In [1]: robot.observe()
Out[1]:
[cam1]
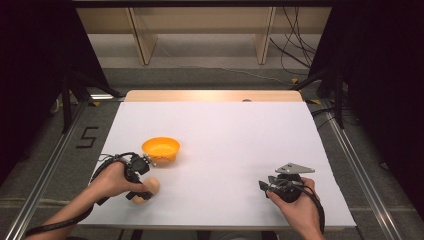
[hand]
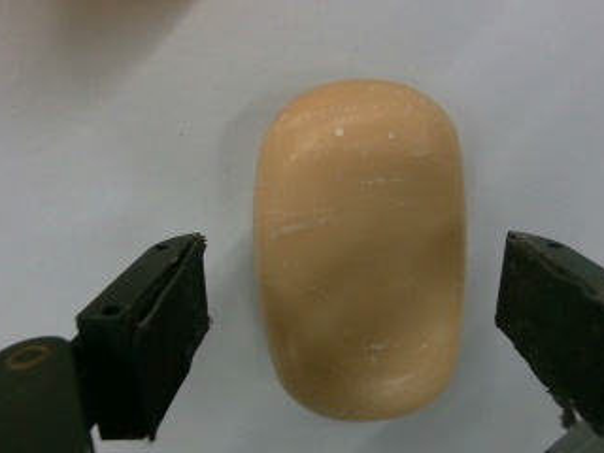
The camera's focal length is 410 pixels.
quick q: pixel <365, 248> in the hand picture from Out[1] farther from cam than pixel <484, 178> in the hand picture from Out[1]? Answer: no
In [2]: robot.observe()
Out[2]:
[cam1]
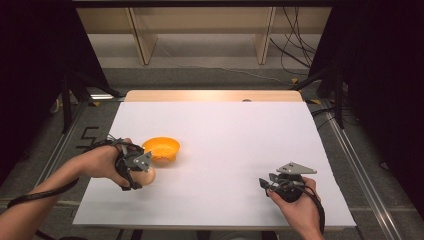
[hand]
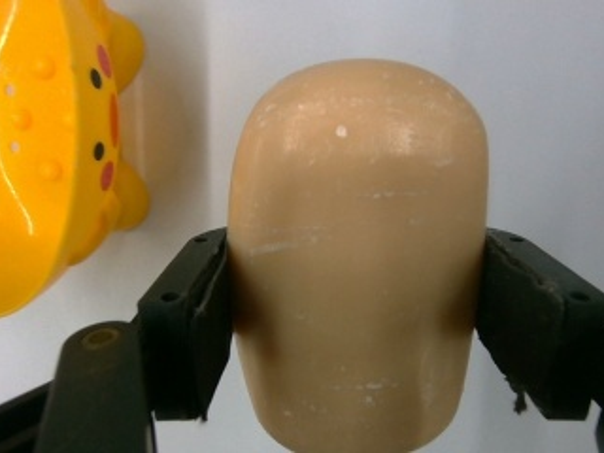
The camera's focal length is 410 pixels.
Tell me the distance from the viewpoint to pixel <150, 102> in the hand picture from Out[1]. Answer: Relative to the camera, pixel <150, 102> in the hand picture from Out[1] sits at a depth of 4.7in.
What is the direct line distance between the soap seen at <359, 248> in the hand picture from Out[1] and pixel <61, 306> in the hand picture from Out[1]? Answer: The vector from the soap seen at <359, 248> in the hand picture from Out[1] to pixel <61, 306> in the hand picture from Out[1] has a length of 4.1in.
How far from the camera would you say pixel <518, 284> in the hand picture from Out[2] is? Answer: Seen from the camera, pixel <518, 284> in the hand picture from Out[2] lies at a depth of 3.1in.
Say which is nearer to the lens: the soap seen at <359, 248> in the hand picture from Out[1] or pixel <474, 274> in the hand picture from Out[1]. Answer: Of the soap seen at <359, 248> in the hand picture from Out[1] and pixel <474, 274> in the hand picture from Out[1], the camera is closer to the soap seen at <359, 248> in the hand picture from Out[1].
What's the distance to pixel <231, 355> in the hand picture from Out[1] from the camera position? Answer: Measured from the camera, pixel <231, 355> in the hand picture from Out[1] is 5.2in away.
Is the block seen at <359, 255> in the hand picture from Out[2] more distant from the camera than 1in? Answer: yes
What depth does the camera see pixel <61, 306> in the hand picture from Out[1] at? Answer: The camera sees pixel <61, 306> in the hand picture from Out[1] at a depth of 5.2in.
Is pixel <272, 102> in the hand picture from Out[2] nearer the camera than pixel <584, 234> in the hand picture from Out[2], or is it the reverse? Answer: Depth-wise, of pixel <272, 102> in the hand picture from Out[2] and pixel <584, 234> in the hand picture from Out[2], the nearer is pixel <272, 102> in the hand picture from Out[2].
